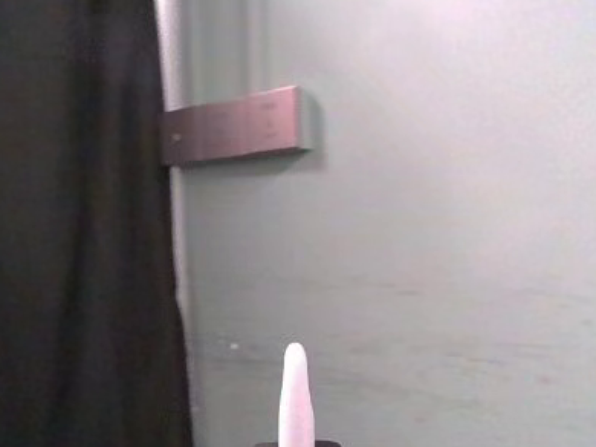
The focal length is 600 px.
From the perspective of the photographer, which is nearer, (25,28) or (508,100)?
(508,100)

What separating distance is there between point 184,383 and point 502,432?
0.486 meters

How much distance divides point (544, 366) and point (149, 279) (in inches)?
23.20

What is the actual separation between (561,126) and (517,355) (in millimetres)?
275

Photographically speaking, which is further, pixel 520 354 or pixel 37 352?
pixel 37 352

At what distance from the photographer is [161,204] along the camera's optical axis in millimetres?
988

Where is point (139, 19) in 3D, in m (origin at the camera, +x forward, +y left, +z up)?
(0.974, 0.260, 0.334)

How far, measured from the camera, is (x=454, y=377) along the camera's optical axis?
779 millimetres

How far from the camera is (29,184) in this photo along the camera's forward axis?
0.881m

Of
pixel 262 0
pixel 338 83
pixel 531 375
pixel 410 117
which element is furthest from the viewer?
pixel 262 0

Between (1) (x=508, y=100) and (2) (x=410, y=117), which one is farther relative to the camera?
(2) (x=410, y=117)

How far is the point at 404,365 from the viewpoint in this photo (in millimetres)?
813

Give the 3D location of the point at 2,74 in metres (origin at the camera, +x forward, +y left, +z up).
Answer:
(0.854, 0.433, 0.219)

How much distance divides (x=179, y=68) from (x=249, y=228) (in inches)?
11.76

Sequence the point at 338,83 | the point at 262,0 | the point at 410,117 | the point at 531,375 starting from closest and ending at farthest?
the point at 531,375
the point at 410,117
the point at 338,83
the point at 262,0

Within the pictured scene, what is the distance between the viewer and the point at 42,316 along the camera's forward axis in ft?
2.928

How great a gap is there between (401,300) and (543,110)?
29.2cm

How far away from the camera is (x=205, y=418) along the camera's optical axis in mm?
993

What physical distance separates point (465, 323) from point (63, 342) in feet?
1.948

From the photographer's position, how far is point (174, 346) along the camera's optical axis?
970 millimetres

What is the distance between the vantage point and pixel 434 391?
0.791 m

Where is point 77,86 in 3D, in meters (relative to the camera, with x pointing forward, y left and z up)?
(0.919, 0.345, 0.214)

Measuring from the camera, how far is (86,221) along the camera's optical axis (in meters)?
0.928
